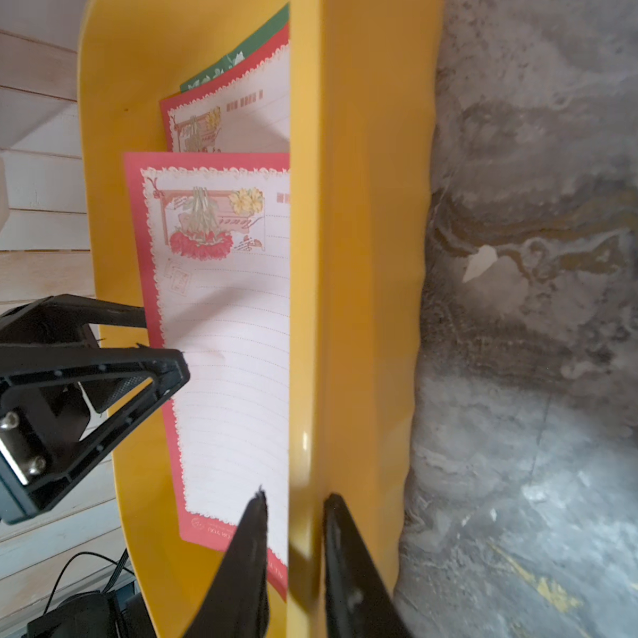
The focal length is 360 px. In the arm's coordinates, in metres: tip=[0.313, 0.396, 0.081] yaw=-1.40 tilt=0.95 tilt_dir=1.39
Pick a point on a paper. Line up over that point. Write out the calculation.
Paper: pixel (209, 204)
Spot straight below the gripper: (438, 440)
Gap right in the image ≈ -0.082 m
Gap up in the image ≈ 0.083 m
Image right, in the arm's axes = (cos(yaw), sin(yaw)) = (cos(-1.40), sin(-1.40)) = (0.170, -0.985)
Image up, in the arm's axes = (-sin(yaw), cos(yaw)) = (0.985, 0.170)
Move = gap right · image right + gap up · image up = -0.082 · (0.170, -0.985) + 0.083 · (0.985, 0.170) = (0.068, 0.095) m
New position = tip + move = (0.313, 0.396) + (0.068, 0.095) = (0.381, 0.491) m
Length of the move = √(0.068² + 0.095²) = 0.117 m
Lined up to begin with (within 0.02 m)? 0.117 ≥ 0.02, so no
